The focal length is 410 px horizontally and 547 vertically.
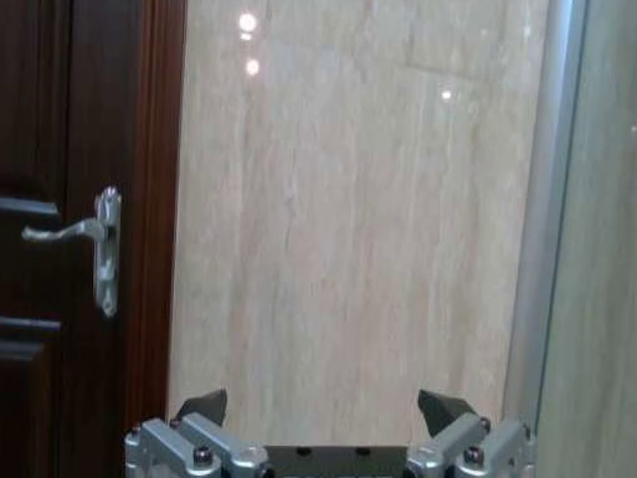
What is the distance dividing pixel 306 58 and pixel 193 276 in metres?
0.278

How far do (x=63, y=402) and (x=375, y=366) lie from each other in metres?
0.511

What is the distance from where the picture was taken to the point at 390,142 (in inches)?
23.46

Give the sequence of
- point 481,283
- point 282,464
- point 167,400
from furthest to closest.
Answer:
point 481,283 → point 167,400 → point 282,464

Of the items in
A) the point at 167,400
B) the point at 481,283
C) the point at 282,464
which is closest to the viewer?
the point at 282,464

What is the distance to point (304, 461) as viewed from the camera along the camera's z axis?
14.0cm

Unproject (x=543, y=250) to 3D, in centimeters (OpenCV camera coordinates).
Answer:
(33.4, 1.3, 60.8)

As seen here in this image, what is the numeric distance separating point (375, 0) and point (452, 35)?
12.0 centimetres

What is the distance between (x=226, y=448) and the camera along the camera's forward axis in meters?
0.134

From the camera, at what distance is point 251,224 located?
0.569 metres

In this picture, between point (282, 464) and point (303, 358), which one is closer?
point (282, 464)

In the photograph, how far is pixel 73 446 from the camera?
641 millimetres

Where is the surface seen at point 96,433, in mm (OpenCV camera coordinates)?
(-372, 245, 645)

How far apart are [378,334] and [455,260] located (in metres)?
0.146

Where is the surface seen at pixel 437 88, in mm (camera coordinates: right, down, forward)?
(174, -164, 604)

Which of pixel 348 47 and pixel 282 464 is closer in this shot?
pixel 282 464

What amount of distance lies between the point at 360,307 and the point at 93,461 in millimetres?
489

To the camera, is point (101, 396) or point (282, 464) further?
point (101, 396)

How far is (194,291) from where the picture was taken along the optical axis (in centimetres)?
56.0

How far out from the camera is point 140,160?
20.78 inches

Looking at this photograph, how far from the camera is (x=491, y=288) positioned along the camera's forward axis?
633mm

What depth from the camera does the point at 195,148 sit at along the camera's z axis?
0.553 meters

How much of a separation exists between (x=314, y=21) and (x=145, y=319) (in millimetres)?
385
